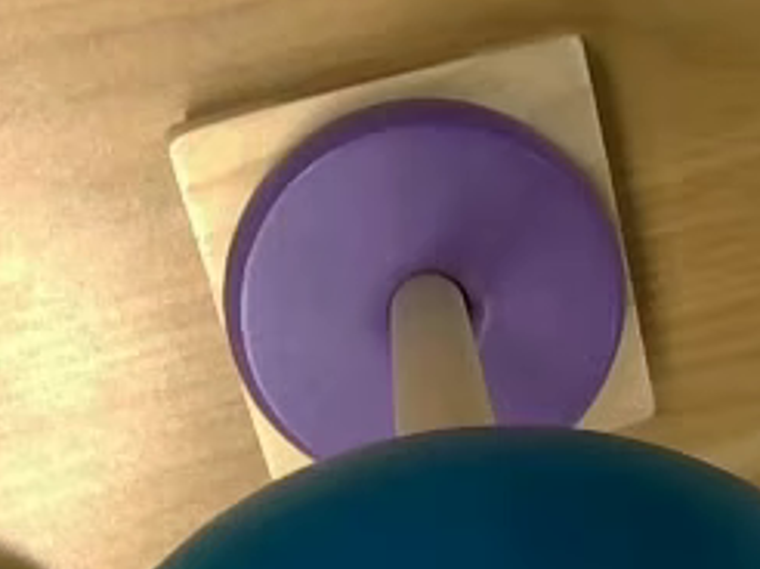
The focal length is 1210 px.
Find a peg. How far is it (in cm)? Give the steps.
Position in the image: (440, 372)
Endpoints: (394, 357), (477, 351)
Size in pixels = √((477 − 394)² + (357 − 351)²) = 83 px
Actual size ≈ 1.3 cm
Distance = focal length × actual size / size in pixels = 1210 × 1.3 / 83 = 19.0 cm
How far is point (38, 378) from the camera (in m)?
0.264
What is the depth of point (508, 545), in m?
0.073
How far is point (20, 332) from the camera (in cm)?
26.0
